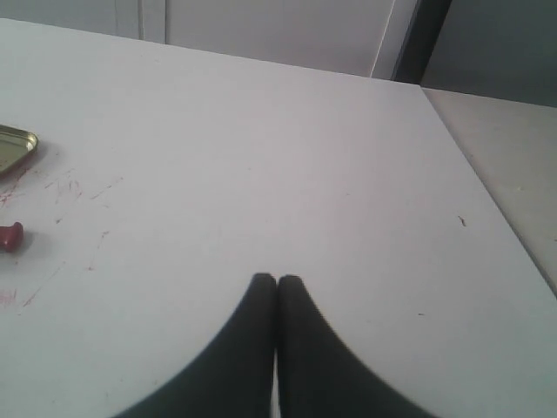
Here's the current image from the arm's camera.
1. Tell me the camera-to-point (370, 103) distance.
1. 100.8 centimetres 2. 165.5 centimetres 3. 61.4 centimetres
3.
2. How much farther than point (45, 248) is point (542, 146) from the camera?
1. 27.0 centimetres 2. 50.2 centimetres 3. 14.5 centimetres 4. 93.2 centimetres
1.
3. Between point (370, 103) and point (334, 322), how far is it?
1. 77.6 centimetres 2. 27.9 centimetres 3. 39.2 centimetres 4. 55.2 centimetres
3.
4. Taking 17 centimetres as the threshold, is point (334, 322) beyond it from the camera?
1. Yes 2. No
1.
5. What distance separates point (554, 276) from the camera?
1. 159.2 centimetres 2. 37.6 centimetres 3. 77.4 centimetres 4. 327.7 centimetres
2.
